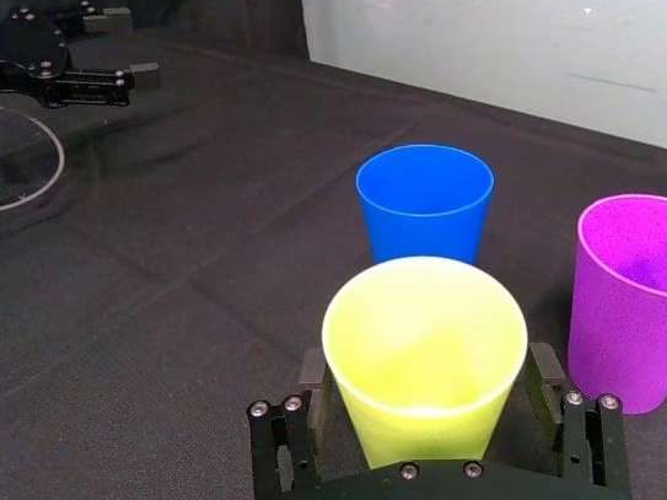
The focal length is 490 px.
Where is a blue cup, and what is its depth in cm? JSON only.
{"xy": [424, 193], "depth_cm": 26.8}
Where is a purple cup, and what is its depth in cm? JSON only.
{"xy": [665, 269], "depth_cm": 21.9}
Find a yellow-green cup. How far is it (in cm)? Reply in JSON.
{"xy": [424, 333], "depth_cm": 18.4}
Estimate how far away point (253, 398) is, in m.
0.224
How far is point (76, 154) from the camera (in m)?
0.428
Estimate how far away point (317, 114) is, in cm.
48.5
